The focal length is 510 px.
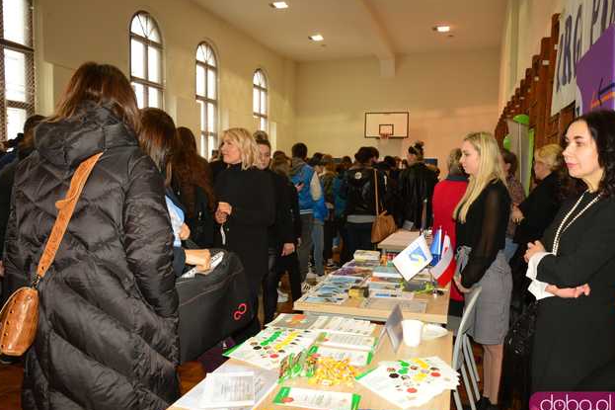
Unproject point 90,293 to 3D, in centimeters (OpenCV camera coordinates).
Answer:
(-60, 25, 141)

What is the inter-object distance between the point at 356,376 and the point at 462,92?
44.6 ft

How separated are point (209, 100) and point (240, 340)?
29.2 ft

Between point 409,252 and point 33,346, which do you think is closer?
point 33,346

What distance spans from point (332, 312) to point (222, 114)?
9649 mm

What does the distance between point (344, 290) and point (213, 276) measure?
1072 mm

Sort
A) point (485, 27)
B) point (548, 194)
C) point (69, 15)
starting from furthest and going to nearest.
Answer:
point (485, 27)
point (69, 15)
point (548, 194)

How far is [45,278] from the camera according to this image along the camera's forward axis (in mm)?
1439

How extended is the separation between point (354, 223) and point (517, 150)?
1846 mm

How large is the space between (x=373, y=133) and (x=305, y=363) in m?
13.5

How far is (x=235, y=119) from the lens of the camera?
1198cm

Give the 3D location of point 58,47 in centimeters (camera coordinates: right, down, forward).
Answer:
(-338, -213, 696)

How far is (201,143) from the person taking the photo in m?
11.1

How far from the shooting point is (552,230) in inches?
73.5

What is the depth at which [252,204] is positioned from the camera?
123 inches

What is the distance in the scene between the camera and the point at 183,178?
2.90 metres

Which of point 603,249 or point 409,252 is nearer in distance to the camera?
point 603,249

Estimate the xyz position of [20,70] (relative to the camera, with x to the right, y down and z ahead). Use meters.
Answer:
(-3.75, -1.75, 6.70)

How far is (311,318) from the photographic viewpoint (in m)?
2.19

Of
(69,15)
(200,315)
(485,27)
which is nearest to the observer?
(200,315)

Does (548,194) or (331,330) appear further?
(548,194)

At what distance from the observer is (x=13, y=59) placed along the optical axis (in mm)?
6599

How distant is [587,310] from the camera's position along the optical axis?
5.48 ft
